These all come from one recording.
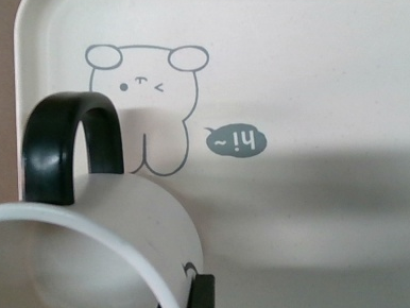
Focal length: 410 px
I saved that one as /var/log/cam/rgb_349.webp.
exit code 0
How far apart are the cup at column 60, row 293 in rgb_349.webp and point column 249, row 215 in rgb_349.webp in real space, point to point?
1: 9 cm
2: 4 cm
1

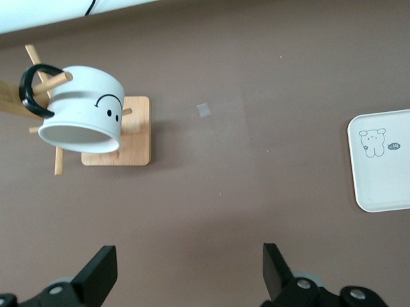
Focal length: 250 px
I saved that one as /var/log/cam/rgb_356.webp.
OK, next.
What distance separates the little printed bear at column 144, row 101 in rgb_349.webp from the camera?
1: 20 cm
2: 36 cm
1

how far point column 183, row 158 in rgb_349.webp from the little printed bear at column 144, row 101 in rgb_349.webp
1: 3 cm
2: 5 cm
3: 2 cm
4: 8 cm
1

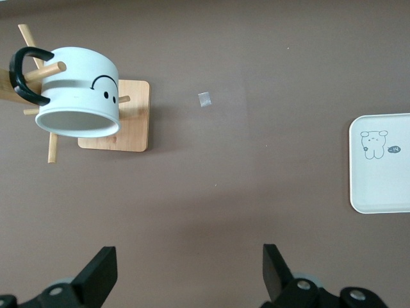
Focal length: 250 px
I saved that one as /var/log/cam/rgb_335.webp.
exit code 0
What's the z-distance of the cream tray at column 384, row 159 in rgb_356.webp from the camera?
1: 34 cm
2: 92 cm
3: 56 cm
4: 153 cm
3

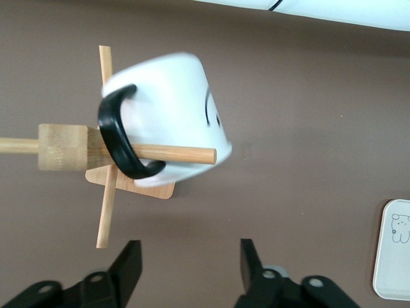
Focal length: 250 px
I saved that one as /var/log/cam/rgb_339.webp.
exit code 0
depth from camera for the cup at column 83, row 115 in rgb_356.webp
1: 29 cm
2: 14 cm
1

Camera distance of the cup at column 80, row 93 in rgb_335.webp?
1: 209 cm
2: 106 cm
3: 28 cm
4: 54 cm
3

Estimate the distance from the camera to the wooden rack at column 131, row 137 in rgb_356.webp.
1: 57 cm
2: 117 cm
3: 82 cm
1

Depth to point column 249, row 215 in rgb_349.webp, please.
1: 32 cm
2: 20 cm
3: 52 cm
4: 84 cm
2

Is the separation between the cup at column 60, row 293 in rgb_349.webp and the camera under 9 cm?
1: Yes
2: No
2

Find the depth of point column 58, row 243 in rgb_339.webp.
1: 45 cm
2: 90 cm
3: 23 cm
1

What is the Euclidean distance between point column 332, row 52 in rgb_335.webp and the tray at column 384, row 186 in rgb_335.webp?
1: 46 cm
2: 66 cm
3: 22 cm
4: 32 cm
4

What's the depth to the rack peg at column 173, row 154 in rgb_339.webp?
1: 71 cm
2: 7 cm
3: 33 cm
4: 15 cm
4

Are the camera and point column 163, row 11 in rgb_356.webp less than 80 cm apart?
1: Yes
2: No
1

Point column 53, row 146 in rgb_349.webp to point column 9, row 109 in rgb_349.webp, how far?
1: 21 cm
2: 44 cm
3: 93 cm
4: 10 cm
4

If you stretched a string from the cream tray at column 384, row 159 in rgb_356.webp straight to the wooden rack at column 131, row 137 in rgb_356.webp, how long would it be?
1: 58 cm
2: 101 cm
1

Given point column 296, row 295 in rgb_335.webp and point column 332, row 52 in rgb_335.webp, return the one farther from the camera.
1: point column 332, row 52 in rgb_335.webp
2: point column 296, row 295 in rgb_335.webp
1

